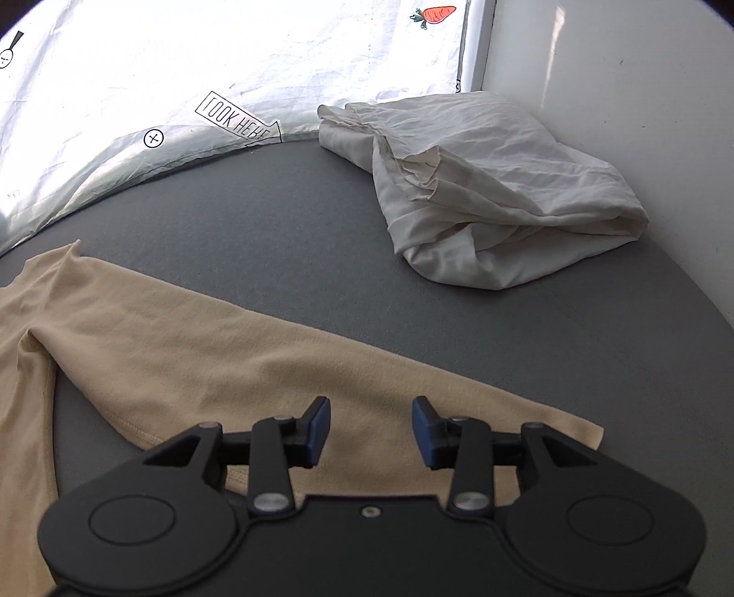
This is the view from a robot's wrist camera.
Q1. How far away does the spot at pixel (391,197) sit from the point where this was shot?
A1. It's roughly 26.3 cm from the lens.

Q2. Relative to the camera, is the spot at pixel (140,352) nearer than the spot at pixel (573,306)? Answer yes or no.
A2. yes

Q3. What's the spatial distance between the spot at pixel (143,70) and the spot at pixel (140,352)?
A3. Close to 36.8 cm.

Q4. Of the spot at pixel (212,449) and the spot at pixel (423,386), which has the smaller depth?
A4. It's the spot at pixel (212,449).

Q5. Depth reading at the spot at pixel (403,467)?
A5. 15.6 cm or so.

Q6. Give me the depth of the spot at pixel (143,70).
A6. The camera is 26.5 cm from the spot at pixel (143,70).

